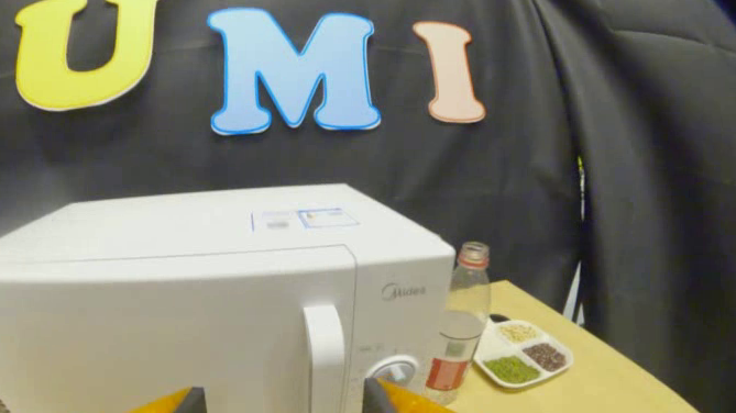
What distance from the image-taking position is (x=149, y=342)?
0.613 ft

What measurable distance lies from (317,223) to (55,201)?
58.8 cm

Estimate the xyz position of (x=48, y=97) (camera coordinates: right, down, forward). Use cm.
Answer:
(-59.8, -27.4, 44.6)

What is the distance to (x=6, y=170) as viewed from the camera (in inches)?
16.12

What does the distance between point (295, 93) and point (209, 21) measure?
0.899ft

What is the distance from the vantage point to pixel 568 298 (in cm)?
106.3

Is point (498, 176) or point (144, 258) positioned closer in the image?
point (144, 258)

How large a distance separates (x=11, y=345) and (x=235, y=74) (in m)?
0.689

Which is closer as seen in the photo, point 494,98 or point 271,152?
point 271,152

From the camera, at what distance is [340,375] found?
0.214 meters

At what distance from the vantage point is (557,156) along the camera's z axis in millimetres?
977

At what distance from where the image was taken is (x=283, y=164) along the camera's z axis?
0.739 metres

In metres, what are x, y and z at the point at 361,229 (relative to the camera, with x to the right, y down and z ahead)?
(-0.005, 0.021, 0.285)

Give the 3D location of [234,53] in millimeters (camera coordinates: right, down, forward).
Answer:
(-263, -386, 656)

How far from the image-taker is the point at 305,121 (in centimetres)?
74.6

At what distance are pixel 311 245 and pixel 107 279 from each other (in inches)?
5.60

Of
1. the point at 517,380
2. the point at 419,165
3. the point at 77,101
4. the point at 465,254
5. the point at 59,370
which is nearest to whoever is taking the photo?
the point at 59,370

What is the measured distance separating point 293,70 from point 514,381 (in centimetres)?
78.2

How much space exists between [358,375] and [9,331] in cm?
28.8

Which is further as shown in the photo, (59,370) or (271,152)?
(271,152)

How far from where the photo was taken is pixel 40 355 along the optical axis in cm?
15.7

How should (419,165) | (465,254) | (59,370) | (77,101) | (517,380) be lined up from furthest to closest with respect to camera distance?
(419,165) > (77,101) > (517,380) > (465,254) > (59,370)

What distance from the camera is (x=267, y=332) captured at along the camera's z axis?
8.47 inches
